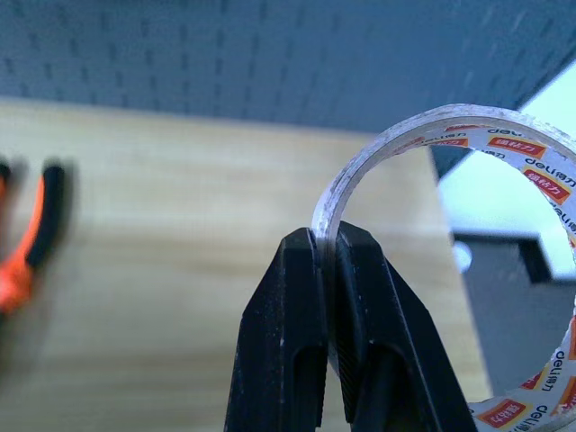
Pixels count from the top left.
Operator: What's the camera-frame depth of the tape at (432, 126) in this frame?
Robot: 9.0 cm.
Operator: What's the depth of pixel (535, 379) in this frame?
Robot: 11.0 cm.
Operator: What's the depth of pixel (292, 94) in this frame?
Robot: 32.8 cm.
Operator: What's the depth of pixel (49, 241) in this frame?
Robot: 23.6 cm.
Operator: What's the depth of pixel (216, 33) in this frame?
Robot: 27.0 cm.
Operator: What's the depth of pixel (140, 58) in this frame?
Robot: 28.5 cm.
